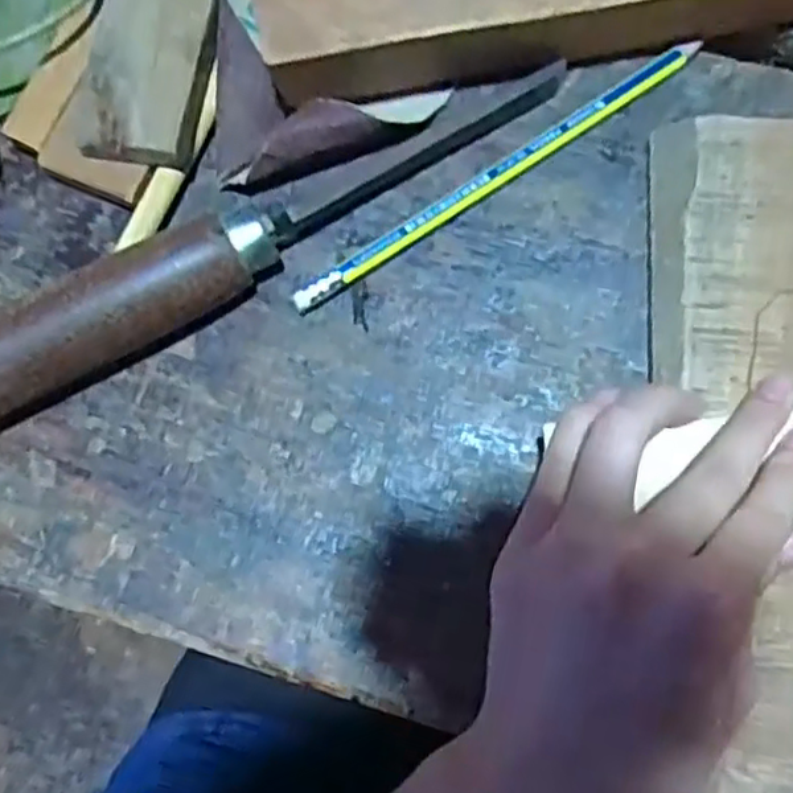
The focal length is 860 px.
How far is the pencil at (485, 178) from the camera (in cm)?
31.4
